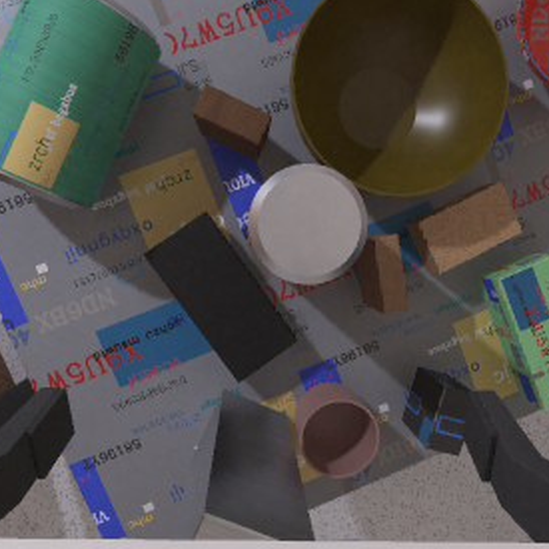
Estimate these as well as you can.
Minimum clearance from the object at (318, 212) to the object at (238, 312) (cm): 1
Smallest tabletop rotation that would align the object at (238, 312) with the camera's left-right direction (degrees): 55
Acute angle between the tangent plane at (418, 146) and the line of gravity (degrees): 56
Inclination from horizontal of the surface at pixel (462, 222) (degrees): 0
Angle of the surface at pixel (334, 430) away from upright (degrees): 90
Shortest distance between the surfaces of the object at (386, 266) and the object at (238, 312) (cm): 5
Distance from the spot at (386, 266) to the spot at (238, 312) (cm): 10
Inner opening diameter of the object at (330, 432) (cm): 5
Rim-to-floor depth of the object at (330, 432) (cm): 3
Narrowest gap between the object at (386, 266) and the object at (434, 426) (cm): 6
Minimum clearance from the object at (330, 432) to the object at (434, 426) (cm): 3
